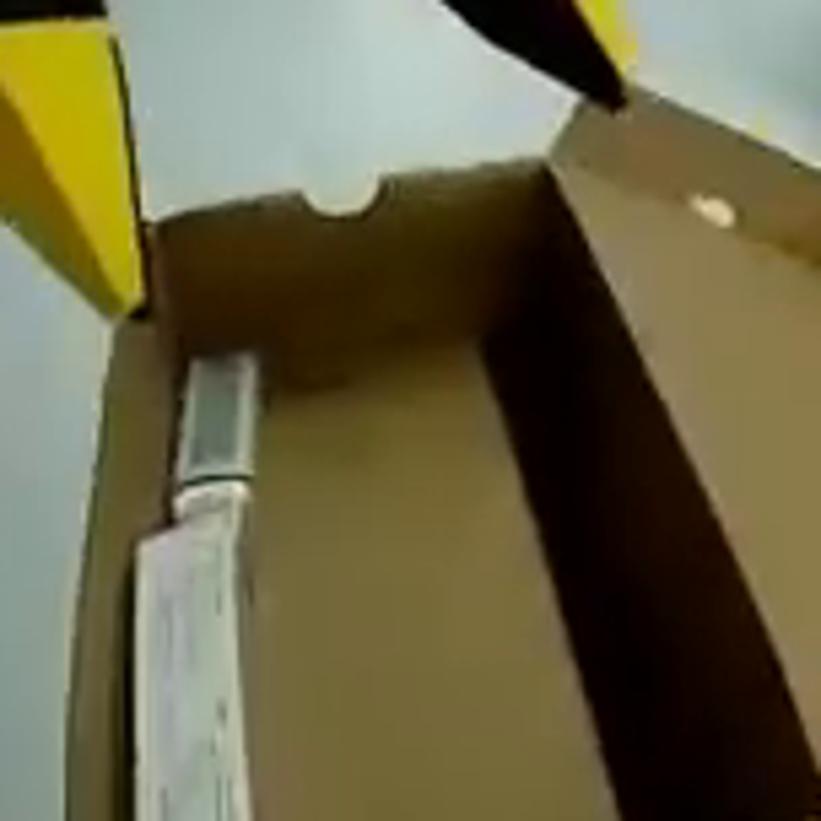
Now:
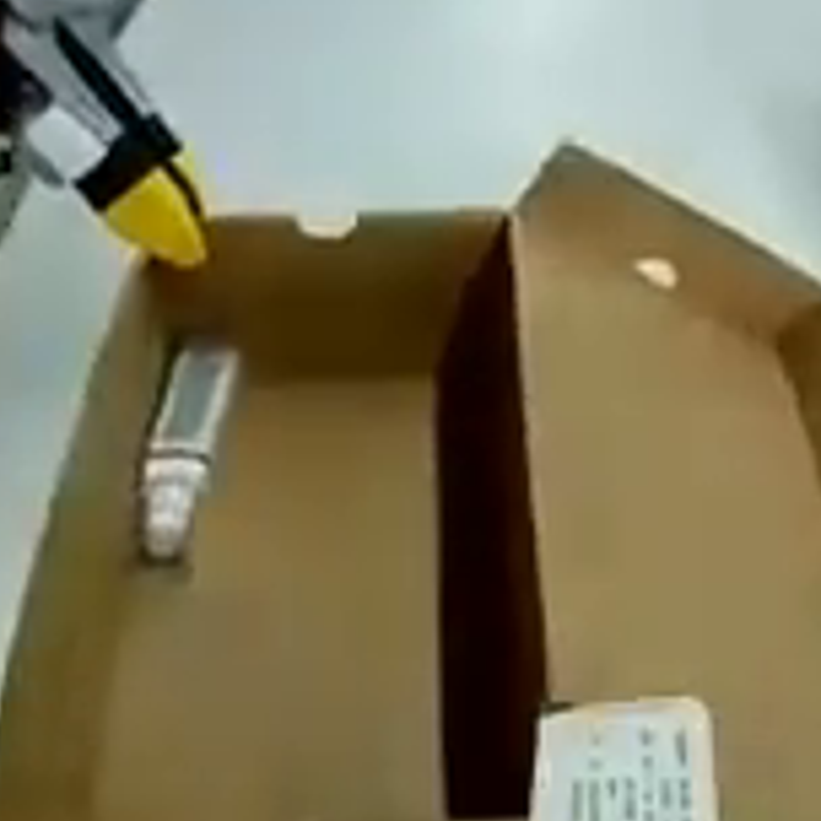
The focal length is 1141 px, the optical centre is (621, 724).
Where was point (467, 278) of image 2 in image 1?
[510, 240]
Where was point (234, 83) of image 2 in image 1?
[179, 109]
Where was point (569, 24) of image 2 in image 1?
hidden
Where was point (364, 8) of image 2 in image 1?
[298, 19]
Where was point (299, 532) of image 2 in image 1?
[371, 551]
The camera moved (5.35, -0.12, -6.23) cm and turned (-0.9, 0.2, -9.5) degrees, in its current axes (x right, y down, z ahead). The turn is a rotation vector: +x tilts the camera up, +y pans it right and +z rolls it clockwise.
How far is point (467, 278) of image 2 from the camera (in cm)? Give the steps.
Match in image 1: (510, 240)
Lens distortion: too large to triangulate
Depth by eye ≈ 45.8 cm
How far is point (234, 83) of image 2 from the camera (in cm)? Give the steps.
Match in image 1: (179, 109)
Lens distortion: too large to triangulate
Depth by eye ≈ 67.8 cm
